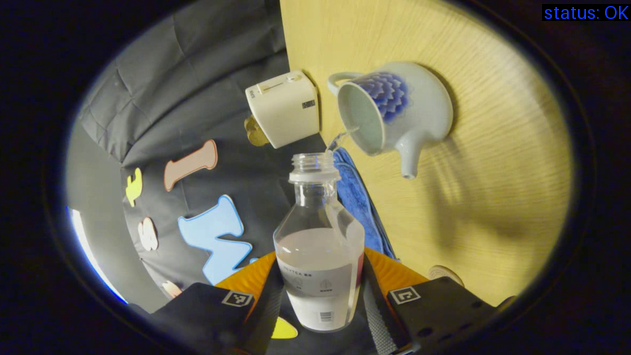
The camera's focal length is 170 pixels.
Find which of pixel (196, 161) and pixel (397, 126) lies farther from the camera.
pixel (196, 161)
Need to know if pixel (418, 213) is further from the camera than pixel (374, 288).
yes
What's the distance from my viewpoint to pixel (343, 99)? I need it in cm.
12.5 cm
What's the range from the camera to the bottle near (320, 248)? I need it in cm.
9.2 cm
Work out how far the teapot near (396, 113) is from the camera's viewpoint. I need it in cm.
8.4 cm
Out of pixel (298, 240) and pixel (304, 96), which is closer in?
pixel (298, 240)
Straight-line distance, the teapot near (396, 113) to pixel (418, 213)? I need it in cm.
21.2 cm
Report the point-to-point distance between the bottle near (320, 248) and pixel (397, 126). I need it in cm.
9.3 cm
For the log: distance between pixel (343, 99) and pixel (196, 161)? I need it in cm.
68.6 cm
